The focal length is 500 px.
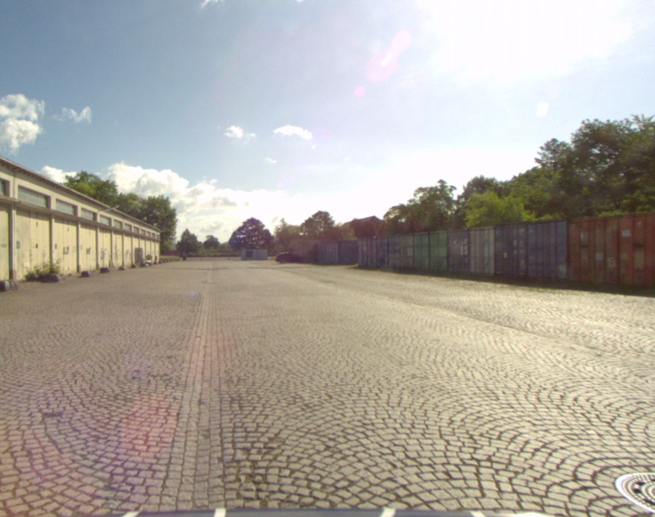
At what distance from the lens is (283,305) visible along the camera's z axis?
15.0 meters

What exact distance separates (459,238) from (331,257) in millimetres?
29665

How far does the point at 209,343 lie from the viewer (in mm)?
9067

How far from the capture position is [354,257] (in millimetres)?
56238

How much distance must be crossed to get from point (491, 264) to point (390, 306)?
1434 cm

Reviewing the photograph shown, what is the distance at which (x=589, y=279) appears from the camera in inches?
845

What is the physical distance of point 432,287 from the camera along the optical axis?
73.4 feet

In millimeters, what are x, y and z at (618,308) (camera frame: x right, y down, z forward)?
(6928, 1255, 14381)

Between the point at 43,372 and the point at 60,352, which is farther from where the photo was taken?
the point at 60,352

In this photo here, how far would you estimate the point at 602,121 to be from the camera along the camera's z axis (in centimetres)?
5070

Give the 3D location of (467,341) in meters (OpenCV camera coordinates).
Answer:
(2.30, 1.48, 9.64)

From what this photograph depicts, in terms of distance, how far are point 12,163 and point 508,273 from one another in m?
24.0

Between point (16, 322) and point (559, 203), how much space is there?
181ft

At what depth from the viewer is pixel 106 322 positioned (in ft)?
34.2

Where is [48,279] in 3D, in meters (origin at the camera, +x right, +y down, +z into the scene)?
(-13.44, 1.03, 21.59)

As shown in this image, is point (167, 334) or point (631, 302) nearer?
point (167, 334)

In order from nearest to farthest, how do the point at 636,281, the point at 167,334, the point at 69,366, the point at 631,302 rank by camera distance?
the point at 69,366 < the point at 167,334 < the point at 631,302 < the point at 636,281

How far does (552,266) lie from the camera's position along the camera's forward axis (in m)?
23.5

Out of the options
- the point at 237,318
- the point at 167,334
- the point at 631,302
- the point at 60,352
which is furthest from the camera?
the point at 631,302

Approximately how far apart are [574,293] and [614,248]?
338cm

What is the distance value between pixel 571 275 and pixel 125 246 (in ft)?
138

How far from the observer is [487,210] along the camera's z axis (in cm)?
3934

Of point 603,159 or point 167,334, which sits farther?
point 603,159
